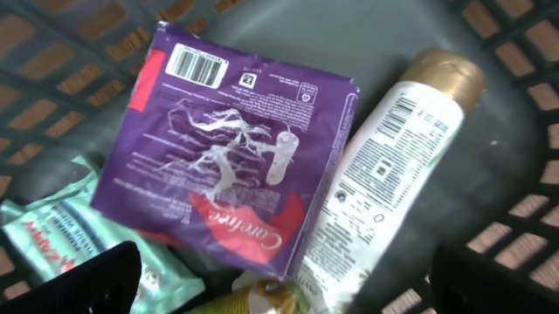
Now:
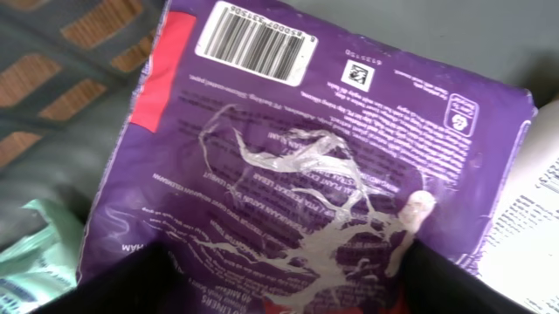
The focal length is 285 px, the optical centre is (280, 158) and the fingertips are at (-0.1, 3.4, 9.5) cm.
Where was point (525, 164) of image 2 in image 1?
[369, 119]
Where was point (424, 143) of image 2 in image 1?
[285, 110]
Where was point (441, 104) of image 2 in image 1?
[295, 89]
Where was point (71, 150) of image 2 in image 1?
[99, 127]
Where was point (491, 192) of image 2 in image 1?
[331, 132]
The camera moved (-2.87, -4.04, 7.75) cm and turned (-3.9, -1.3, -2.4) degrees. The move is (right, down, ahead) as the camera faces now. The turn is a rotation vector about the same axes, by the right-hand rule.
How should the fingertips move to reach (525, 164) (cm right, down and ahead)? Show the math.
Match in image 1: (369, 119)
Lens distortion: small
With the camera's turn undone = (369, 119) rotated by (3.9, 1.3, 2.4) degrees = (379, 103)
Parallax in x = 379 − 525 = -146 px
Pixels from centre = 379 − 280 = 99 px
Depth = (focal length × move right − pixels from centre × move ahead) ÷ parallax = (285 × (-2.87) − 99 × 7.75) ÷ (-146) = (-817.95 − 767.25) ÷ (-146) = -1585.2 ÷ (-146) = 10.9 cm
Right of the camera = (x − centre x) × depth ÷ focal length = (525 − 280) × 10.9 ÷ 285 = 9.4 cm
Down from the camera = (y − centre y) × depth ÷ focal length = (164 − 158) × 10.9 ÷ 285 = 0.2 cm
From the fingertips = (right, down, depth) − fingertips = (9.4, 0.2, 10.9) − (-0.1, 3.4, 9.5) = (9.5, -3.2, 1.4) cm
Would closing now pinch that exact spot? no
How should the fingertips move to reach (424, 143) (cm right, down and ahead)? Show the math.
Match in image 1: (285, 110)
Lens distortion: small
With the camera's turn undone = (285, 110) rotated by (3.9, 1.3, 2.4) degrees = (294, 90)
Parallax in x = 294 − 424 = -130 px
Pixels from centre = 294 − 280 = 14 px
Depth = (focal length × move right − pixels from centre × move ahead) ÷ parallax = (285 × (-2.87) − 14 × 7.75) ÷ (-130) = (-817.95 − 108.5) ÷ (-130) = -926.45 ÷ (-130) = 7.1 cm
Right of the camera = (x − centre x) × depth ÷ focal length = (424 − 280) × 7.1 ÷ 285 = 3.6 cm
Down from the camera = (y − centre y) × depth ÷ focal length = (143 − 158) × 7.1 ÷ 285 = -0.4 cm
From the fingertips = (right, down, depth) − fingertips = (3.6, -0.4, 7.1) − (-0.1, 3.4, 9.5) = (3.7, -3.8, -2.4) cm
Would closing now pinch that exact spot? no
